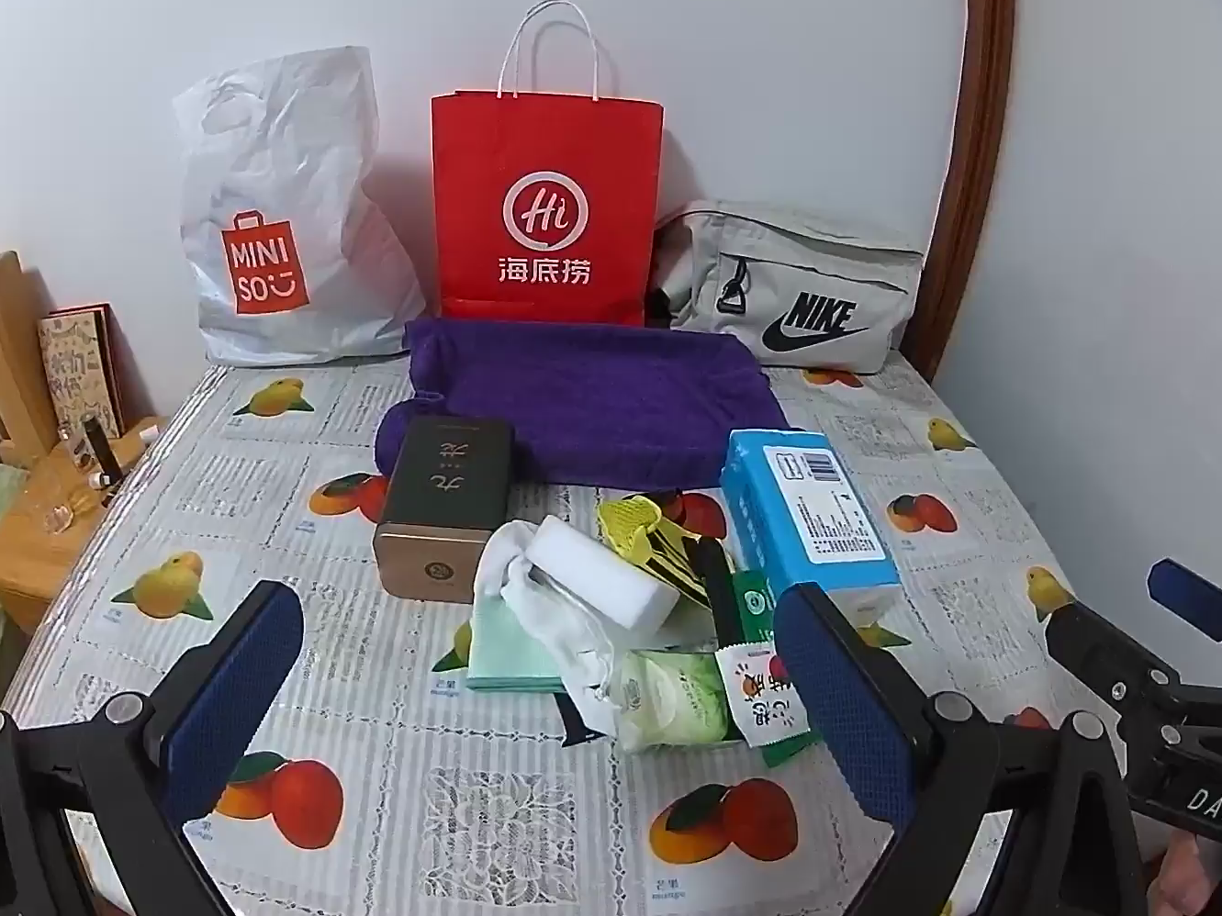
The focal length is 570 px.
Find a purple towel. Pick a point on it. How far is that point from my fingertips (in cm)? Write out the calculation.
Where the fingertips would meet: at (539, 572), depth: about 13.1 cm
Purple towel: at (612, 407), depth: about 53.8 cm
Ahead = object depth - fingertip depth = 53.8 - 13.1 = 40.7 cm
Right of the fingertips: about 6.9 cm
Down from the fingertips: about -5.3 cm
Distance = sqrt(ahead^2 + right^2 + down^2) = sqrt(40.7^2 + 6.9^2 + (-5.3)^2) = 41.6 cm
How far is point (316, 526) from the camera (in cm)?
40.2
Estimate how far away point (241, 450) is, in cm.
46.3
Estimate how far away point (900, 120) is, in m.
0.585
